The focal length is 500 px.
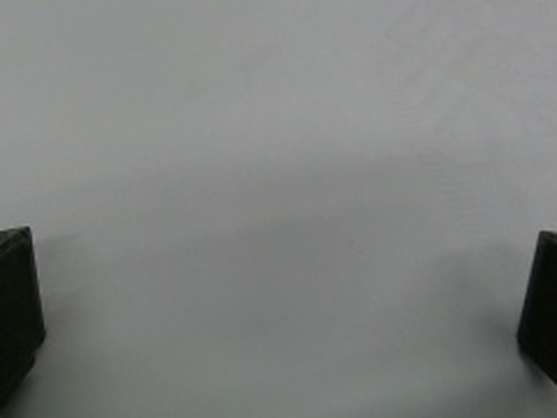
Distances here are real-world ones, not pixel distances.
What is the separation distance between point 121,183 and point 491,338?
89 millimetres

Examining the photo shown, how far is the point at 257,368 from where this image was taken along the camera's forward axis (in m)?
0.10

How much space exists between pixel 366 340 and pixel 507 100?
7.6 cm

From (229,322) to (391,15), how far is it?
10.1 cm

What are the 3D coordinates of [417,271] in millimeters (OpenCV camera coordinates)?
(30, 14, 114)

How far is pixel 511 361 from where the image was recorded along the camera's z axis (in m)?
0.11

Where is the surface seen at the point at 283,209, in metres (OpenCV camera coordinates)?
(0.001, 0.000, 0.119)

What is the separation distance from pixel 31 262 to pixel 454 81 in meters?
0.11

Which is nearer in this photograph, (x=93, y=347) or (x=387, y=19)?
(x=93, y=347)

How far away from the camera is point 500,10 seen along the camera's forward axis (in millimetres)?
153

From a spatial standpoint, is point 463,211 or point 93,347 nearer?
point 93,347

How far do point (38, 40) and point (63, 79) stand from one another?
1.7 centimetres

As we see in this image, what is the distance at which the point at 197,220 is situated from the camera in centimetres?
11.6

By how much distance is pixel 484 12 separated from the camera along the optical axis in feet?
0.50

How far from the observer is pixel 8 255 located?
0.245 ft

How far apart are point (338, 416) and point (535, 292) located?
0.140 ft

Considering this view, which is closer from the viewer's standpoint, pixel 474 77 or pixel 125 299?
pixel 125 299

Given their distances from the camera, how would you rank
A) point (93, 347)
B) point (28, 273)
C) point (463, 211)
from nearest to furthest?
point (28, 273) → point (93, 347) → point (463, 211)

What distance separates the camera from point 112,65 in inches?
5.30

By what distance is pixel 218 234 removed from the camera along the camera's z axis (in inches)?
4.50

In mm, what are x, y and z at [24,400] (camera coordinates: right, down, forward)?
(-51, 39, 95)

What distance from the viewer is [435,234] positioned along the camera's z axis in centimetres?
11.8

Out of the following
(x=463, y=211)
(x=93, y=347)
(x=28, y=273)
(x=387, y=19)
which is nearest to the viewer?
(x=28, y=273)
